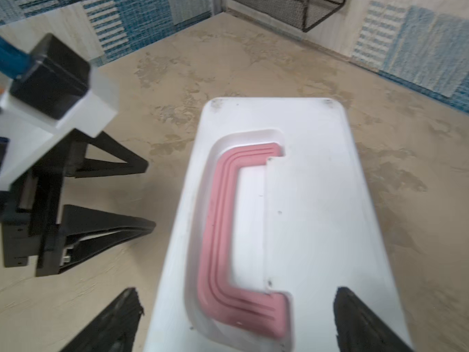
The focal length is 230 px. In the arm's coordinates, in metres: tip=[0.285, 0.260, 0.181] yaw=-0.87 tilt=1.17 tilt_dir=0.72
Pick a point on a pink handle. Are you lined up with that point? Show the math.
Pink handle: at (253, 311)
Where the gripper would land, going straight down: (237, 325)
Error right in the image ≈ 0.009 m
Error up in the image ≈ 0.006 m
Image right, in the arm's axes = (cos(yaw), sin(yaw)) = (cos(-0.87), sin(-0.87)) = (0.645, -0.764)
Image up, in the arm's axes = (-sin(yaw), cos(yaw)) = (0.764, 0.645)
Move = error right · image right + error up · image up = 0.009 · (0.645, -0.764) + 0.006 · (0.764, 0.645) = (0.010, -0.003) m
Target = tip + move = (0.285, 0.260) + (0.010, -0.003) = (0.295, 0.257) m
Distance to move = √(0.010² + (-0.003)²) = 0.010 m
Lined up (within 0.02 m)? 0.010 < 0.02, so yes
